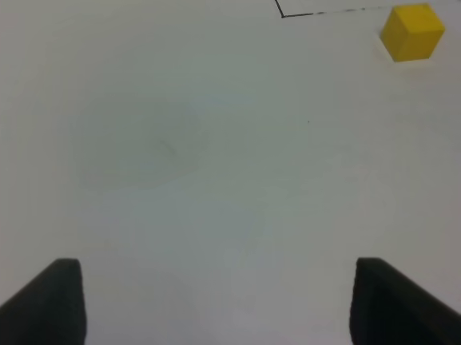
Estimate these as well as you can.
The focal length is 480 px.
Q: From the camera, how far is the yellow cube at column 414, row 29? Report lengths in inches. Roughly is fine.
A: 18 inches
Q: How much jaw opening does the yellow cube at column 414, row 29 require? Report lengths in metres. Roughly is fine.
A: 0.06 metres
